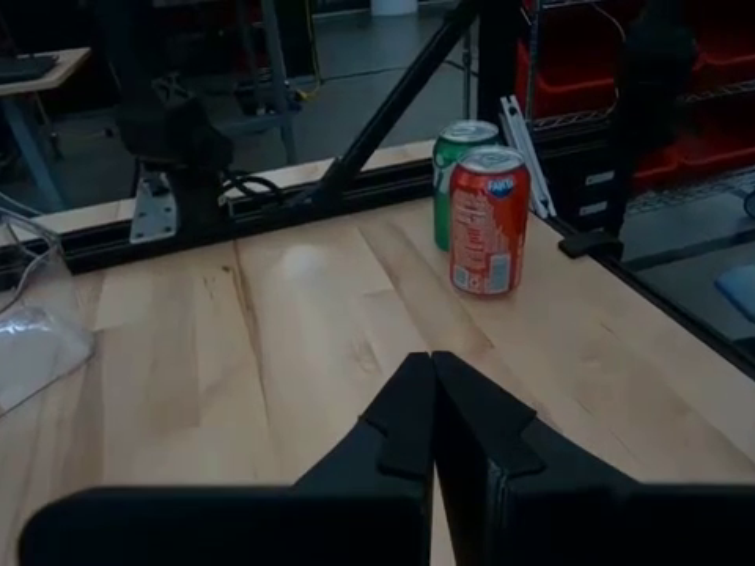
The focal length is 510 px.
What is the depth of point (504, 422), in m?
0.072
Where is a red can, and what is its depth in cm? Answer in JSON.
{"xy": [491, 180], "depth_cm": 39.7}
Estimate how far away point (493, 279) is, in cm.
44.6
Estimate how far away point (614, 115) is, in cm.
72.4
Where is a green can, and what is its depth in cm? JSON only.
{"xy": [471, 134], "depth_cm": 45.7}
